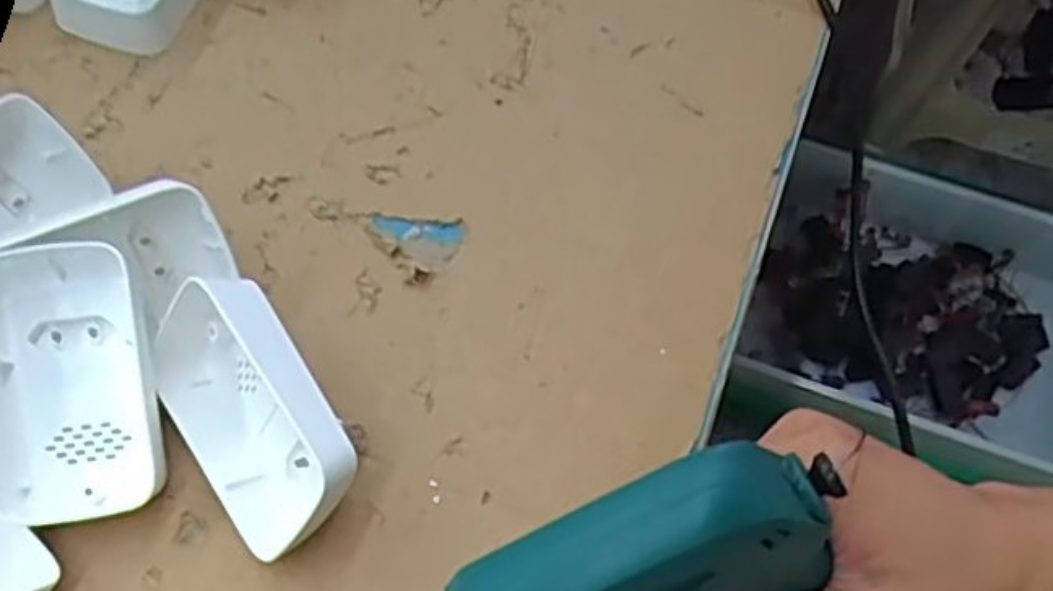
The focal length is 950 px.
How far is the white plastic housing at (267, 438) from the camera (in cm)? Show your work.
Edges: (180, 288), (320, 527)
Actual span ≈ 9.9 cm
Apparent span = √((320 - 180)² + (527 - 288)²) = 277 px
Distance = focal length · actual span / apparent span = 950 · 9.9 / 277 = 34.0 cm
